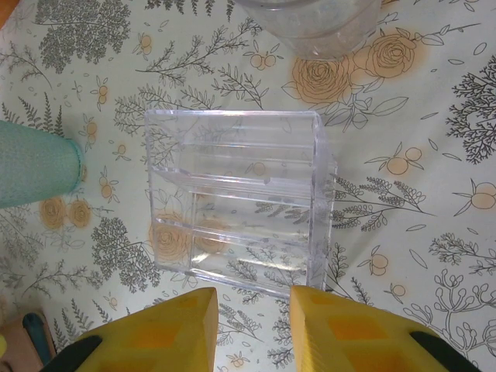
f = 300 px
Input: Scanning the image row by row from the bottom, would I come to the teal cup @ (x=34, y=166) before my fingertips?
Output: no
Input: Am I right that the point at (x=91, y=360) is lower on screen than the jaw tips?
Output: yes
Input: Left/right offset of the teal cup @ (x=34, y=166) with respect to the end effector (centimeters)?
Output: 17.3 cm left
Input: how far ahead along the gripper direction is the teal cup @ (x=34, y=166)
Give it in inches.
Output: around 6.1 in
